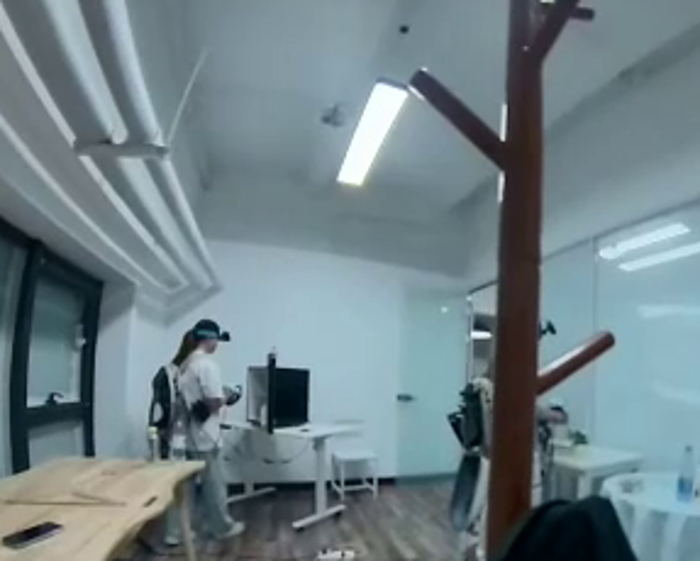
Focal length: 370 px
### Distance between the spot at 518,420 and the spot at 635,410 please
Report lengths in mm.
2510 mm

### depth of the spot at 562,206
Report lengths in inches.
124.6 in

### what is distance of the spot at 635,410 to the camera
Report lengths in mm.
1847 mm

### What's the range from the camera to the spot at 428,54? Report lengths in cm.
271.1 cm

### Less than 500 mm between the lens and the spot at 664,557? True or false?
false

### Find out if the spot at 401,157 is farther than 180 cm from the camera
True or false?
true

